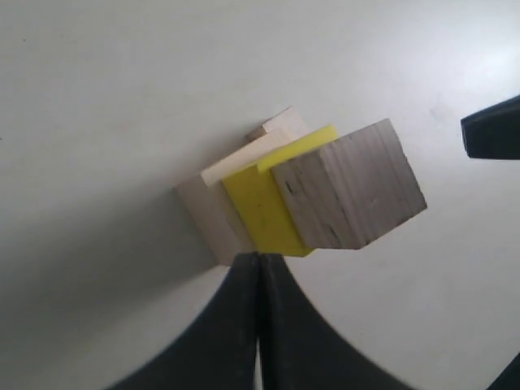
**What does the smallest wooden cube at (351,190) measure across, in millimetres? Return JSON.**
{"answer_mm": 66}

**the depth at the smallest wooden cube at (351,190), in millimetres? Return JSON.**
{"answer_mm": 184}

